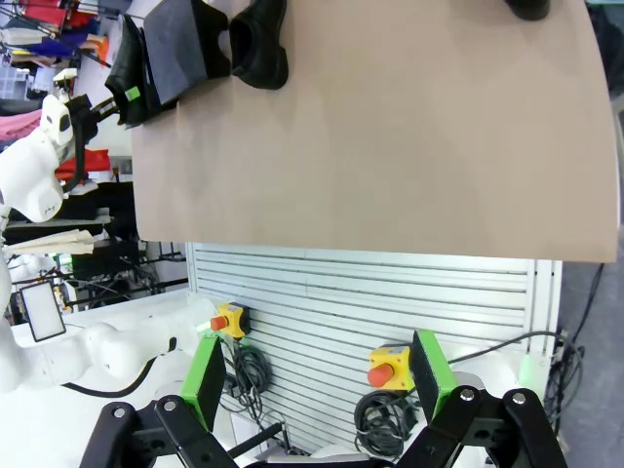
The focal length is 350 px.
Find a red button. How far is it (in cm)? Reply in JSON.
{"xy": [380, 374], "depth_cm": 59.3}
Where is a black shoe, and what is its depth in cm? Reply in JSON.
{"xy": [258, 56], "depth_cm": 51.9}
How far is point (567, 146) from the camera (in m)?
0.330
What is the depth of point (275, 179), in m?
0.637
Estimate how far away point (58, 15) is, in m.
2.535
